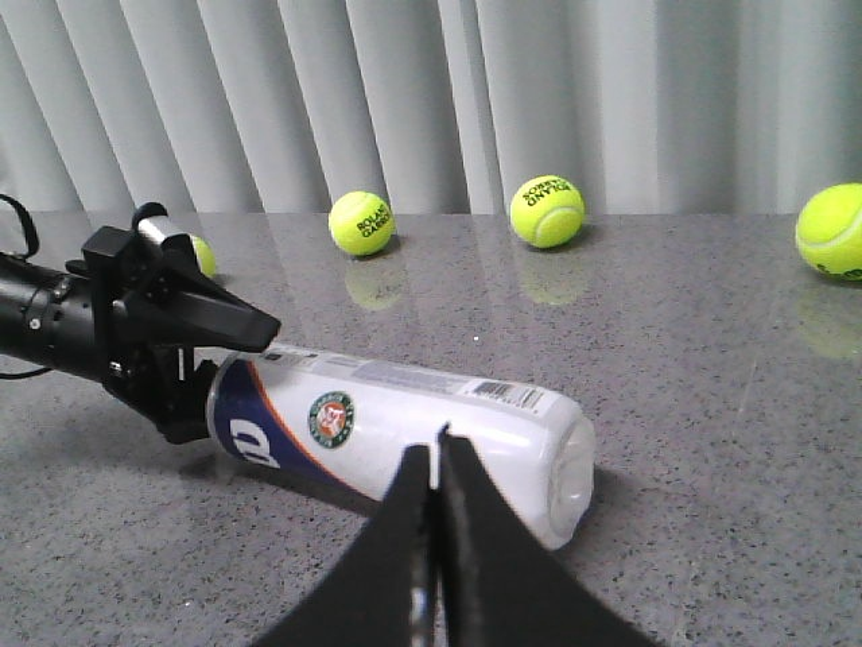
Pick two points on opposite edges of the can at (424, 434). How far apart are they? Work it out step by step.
Real span ≈ 21.1 cm
Endpoints: (215, 377), (593, 481)
Span in the image = √((593 - 215)² + (481 - 377)²) = 392 px
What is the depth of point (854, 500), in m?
0.308
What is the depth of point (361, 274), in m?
0.665
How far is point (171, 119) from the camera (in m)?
0.939
